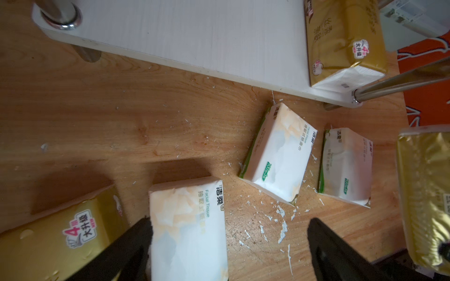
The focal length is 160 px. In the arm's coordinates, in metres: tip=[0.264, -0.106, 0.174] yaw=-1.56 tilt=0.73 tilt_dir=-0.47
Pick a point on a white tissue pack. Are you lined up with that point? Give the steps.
White tissue pack: at (274, 168)
Where the gripper would land, going straight down: (194, 194)
Error right in the picture: about 0.118 m
Error up in the picture: about 0.028 m
Picture right, in the arm's axes = (cos(yaw), sin(yaw)) = (cos(-1.56), sin(-1.56)) = (0.011, -1.000)
Picture up, in the arm's axes = (-sin(yaw), cos(yaw)) = (1.000, 0.011)
Move = error right * picture right + error up * picture up = 0.118 * (0.011, -1.000) + 0.028 * (1.000, 0.011) = (0.029, -0.118) m
Goal = tip + move = (0.264, -0.106) + (0.029, -0.118) = (0.293, -0.224) m
Length of the move = sqrt(0.029^2 + (-0.118)^2) = 0.122 m
Lined up (within 0.02 m)? 0.122 >= 0.02, so no
